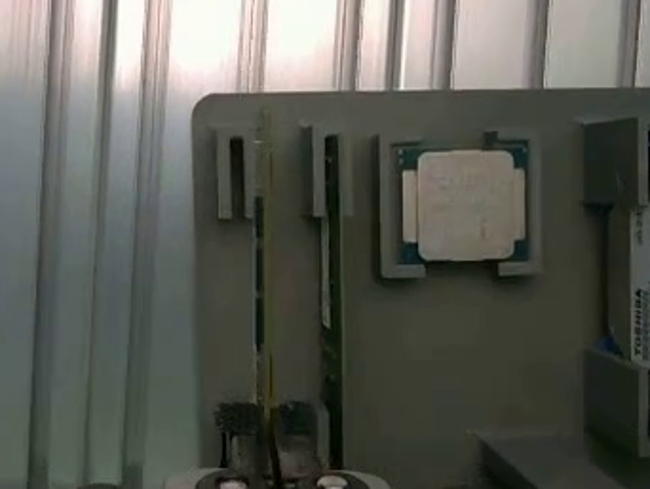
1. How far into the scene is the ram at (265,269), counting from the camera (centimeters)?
The ram at (265,269) sits about 30.5 cm away.
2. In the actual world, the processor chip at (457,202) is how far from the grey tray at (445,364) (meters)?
About 0.068 m, straight-line.
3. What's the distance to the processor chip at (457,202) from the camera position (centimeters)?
About 30.3 cm.
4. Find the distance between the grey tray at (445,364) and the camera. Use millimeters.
I'd say 322 mm.
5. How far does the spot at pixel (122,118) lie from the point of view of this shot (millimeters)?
Around 299 mm.
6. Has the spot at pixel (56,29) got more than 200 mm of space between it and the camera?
yes
